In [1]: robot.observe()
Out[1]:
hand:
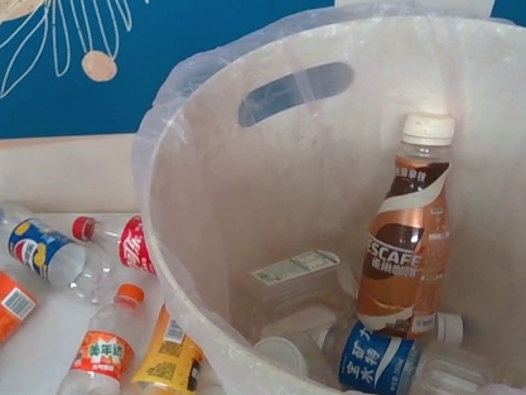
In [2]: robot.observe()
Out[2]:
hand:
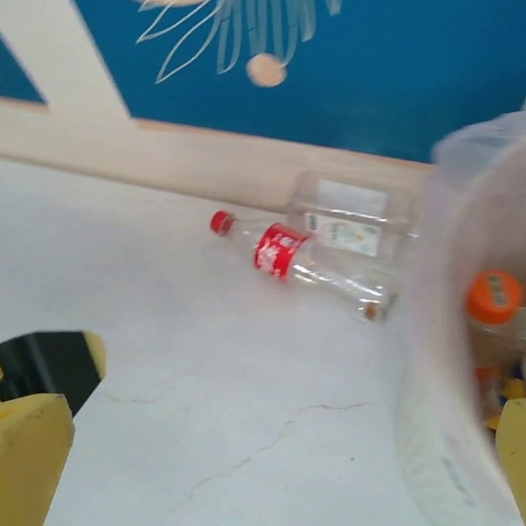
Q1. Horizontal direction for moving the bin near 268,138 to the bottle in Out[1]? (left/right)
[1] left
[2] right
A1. [2]

